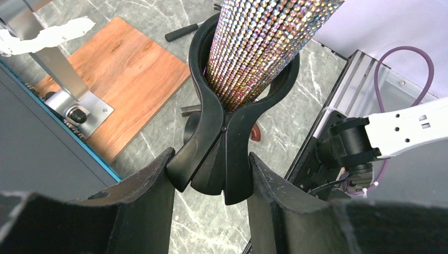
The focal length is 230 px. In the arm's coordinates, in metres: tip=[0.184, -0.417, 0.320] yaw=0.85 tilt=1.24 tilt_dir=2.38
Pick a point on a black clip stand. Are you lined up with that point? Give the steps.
Black clip stand: pixel (209, 163)
Going straight down, the gripper lands at: (214, 155)
Error right in the picture ~ -0.005 m
Error up in the picture ~ -0.014 m
Picture right, in the arm's axes = (cos(yaw), sin(yaw)) = (cos(0.85), sin(0.85)) = (0.660, 0.751)
Picture up, in the arm's axes = (-sin(yaw), cos(yaw)) = (-0.751, 0.660)
Move = error right * picture right + error up * picture up = -0.005 * (0.660, 0.751) + (-0.014) * (-0.751, 0.660) = (0.007, -0.013) m
New position = tip + move = (0.184, -0.417) + (0.007, -0.013) = (0.191, -0.430) m
Length of the move = sqrt(0.007**2 + (-0.013)**2) = 0.015 m
Lined up (within 0.02 m)? 0.015 < 0.02, so yes
